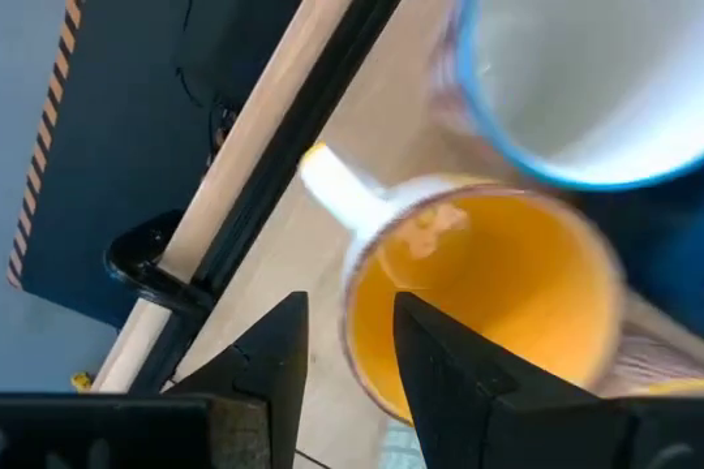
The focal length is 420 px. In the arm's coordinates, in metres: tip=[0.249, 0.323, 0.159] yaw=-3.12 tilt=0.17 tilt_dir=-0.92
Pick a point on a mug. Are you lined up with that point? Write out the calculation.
Mug: pixel (574, 52)
Going straight down, the gripper lands at: (360, 225)
Offset right in the picture ≈ 0.101 m
Offset up in the picture ≈ 0.086 m
Picture right, in the arm's axes = (cos(yaw), sin(yaw)) = (cos(-3.12), sin(-3.12)) = (-1.000, -0.022)
Picture up, in the arm's axes = (-sin(yaw), cos(yaw)) = (0.022, -1.000)
Move = offset right × picture right + offset up × picture up = 0.101 × (-1.000, -0.022) + 0.086 × (0.022, -1.000) = (-0.099, -0.088) m
New position = tip + move = (0.249, 0.323) + (-0.099, -0.088) = (0.150, 0.235) m
Length of the move = √((-0.099)² + (-0.088)²) = 0.132 m
Lined up (within 0.02 m)? 0.132 ≥ 0.02, so no
